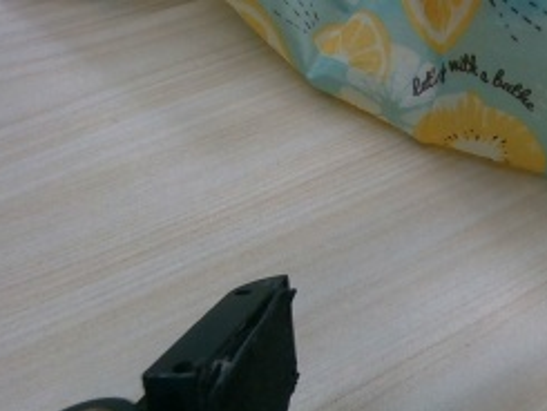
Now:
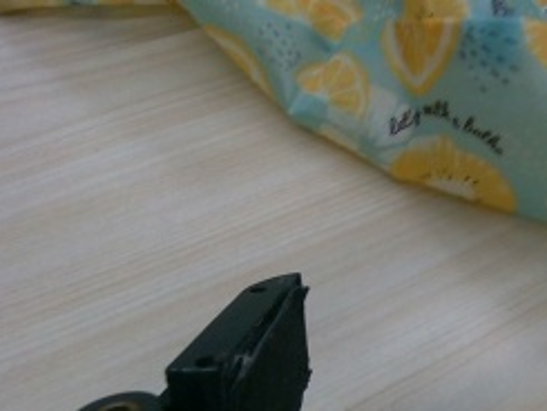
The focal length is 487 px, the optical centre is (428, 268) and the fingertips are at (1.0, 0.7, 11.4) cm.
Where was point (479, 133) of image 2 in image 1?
[508, 87]
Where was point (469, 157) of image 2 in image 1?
[498, 114]
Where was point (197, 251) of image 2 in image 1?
[220, 220]
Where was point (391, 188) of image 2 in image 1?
[416, 152]
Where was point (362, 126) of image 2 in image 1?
[384, 87]
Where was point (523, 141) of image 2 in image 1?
out of view
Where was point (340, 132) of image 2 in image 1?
[361, 95]
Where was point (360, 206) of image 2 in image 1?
[385, 171]
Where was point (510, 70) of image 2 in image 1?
[543, 16]
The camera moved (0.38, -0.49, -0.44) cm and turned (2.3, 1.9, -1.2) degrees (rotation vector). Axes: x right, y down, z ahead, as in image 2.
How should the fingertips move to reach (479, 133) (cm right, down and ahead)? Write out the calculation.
In image 1: (508, 87)
Lens distortion: small
With the camera's turn undone = (508, 87) rotated by (-2.3, -1.9, 1.2) degrees = (494, 111)
Shift in y = 111 - 133 = -22 px
Pixels from centre = 111 - 268 = -157 px
Depth = (focal length * move down - pixels from centre * move ahead) / shift = (487 * (-0.49) - (-157) * (-0.44)) / (-22) = (-238.63 - 69.08) / (-22) = -307.71 / (-22) = 14.0 cm
Right of the camera = (x - centre x) * depth / focal length = (479 - 428) * 14.0 / 487 = 1.5 cm
Down from the camera = (y - centre y) * depth / focal length = (133 - 268) * 14.0 / 487 = -3.9 cm
From the fingertips = (right, down, depth) - fingertips = (1.5, -3.9, 14.0) - (1.0, 0.7, 11.4) = (0.5, -4.6, 2.6) cm
If I closed now, would that point be between the fingertips? no
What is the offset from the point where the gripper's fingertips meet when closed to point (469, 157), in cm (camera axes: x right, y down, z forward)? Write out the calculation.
In image 1: (498, 114)
Lens distortion: small
With the camera's turn undone = (498, 114) rotated by (-2.3, -1.9, 1.2) degrees = (484, 137)
Shift in y = 137 - 157 = -20 px
Pixels from centre = 137 - 268 = -131 px
Depth = (focal length * move down - pixels from centre * move ahead) / shift = (487 * (-0.49) - (-131) * (-0.44)) / (-20) = (-238.63 - 57.64) / (-20) = -296.27 / (-20) = 14.8 cm
Right of the camera = (x - centre x) * depth / focal length = (469 - 428) * 14.8 / 487 = 1.2 cm
Down from the camera = (y - centre y) * depth / focal length = (157 - 268) * 14.8 / 487 = -3.4 cm
From the fingertips = (right, down, depth) - fingertips = (1.2, -3.4, 14.8) - (1.0, 0.7, 11.4) = (0.2, -4.1, 3.4) cm
If I closed now, would that point be between the fingertips? no
